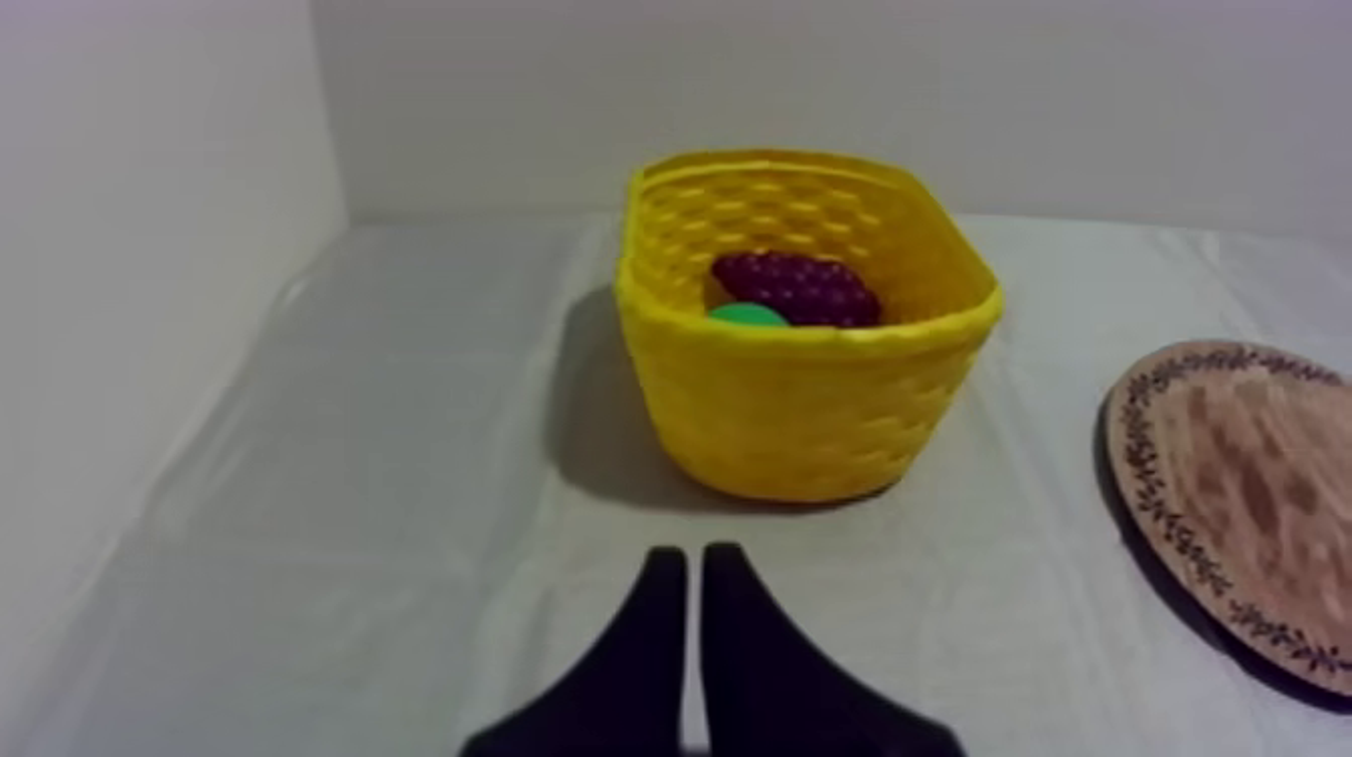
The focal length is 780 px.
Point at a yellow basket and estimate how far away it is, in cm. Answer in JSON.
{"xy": [795, 411], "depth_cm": 34.3}
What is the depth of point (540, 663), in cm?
31.7
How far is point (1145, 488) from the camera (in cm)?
36.2
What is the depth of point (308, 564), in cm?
37.0
